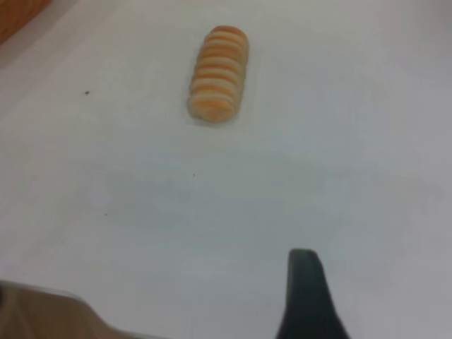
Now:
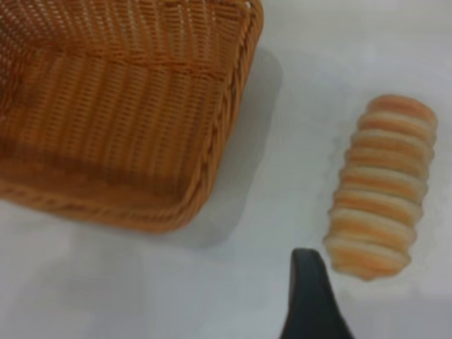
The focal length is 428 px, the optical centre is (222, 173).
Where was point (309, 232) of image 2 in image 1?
[179, 108]
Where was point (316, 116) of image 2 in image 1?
[178, 48]
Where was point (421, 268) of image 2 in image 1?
[247, 121]
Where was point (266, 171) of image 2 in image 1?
[147, 77]
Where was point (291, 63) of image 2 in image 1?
[160, 19]
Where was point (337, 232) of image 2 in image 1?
[197, 91]
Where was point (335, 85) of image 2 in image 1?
[189, 31]
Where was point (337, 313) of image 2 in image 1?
on the gripper
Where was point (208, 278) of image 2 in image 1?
[110, 139]
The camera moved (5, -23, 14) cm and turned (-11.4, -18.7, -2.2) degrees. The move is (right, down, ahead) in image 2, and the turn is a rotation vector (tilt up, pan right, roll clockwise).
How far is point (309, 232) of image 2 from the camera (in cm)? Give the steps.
In image 1: (179, 108)
Lens distortion: small
Corrected for the turn = (179, 108) rotated by (11.4, 18.7, 2.2) degrees = (327, 15)
Parallax in y = 15 − 232 = -217 px
Pixels from centre = 15 − 173 = -158 px
Depth = (focal length × move down − pixels from centre × move ahead) ÷ parallax = (428 × (-23) − (-158) × 14) ÷ (-217) = (-9844 − (-2212)) ÷ (-217) = -7632 ÷ (-217) = 35.2 cm
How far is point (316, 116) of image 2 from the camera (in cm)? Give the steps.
In image 1: (178, 48)
Lens distortion: small
Corrected for the turn = (178, 48) rotated by (11.4, 18.7, 2.2) degrees = (329, -55)
Parallax in y = -55 − 116 = -171 px
Pixels from centre = -55 − 173 = -228 px
Depth = (focal length × move down − pixels from centre × move ahead) ÷ parallax = (428 × (-23) − (-228) × 14) ÷ (-171) = (-9844 − (-3192)) ÷ (-171) = -6652 ÷ (-171) = 38.9 cm
